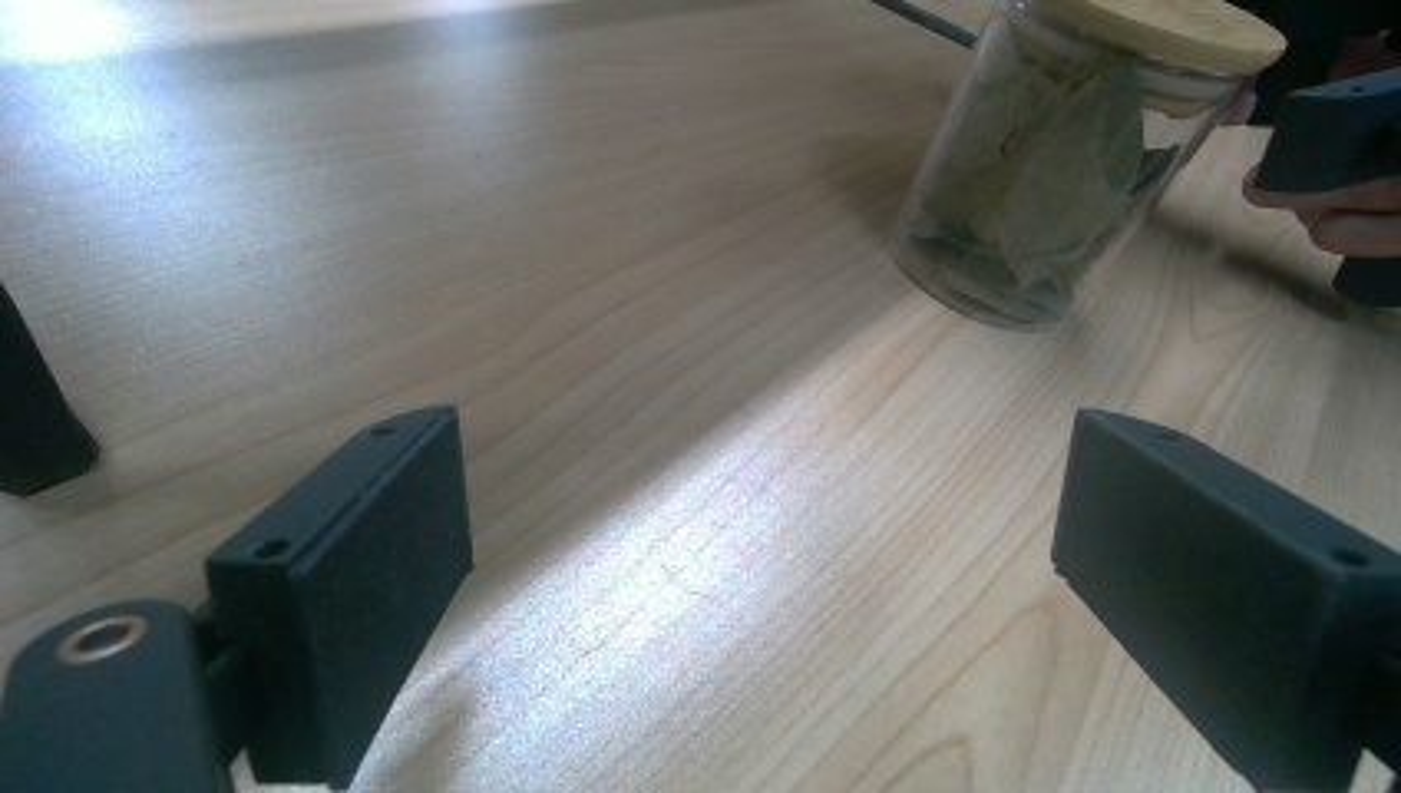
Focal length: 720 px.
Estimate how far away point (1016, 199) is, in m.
0.19
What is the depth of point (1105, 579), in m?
0.08
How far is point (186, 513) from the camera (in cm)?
12.3
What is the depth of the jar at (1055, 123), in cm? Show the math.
Actual span ≈ 6.1 cm
Edge pixels: (974, 55), (1149, 202)
Span in the image = sqrt((1149 - 974)^2 + (202 - 55)^2) = 229 px
Distance from the camera = focal length * actual span / span in the image = 720 * 6.1 / 229 = 19.2 cm
